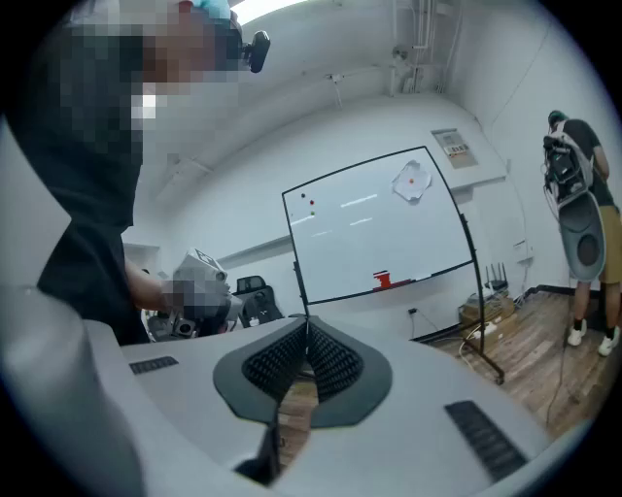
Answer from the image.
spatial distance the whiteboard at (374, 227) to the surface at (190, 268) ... 1.0 m
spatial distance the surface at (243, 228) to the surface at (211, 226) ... 0.7 m
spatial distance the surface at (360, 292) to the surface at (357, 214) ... 0.5 m
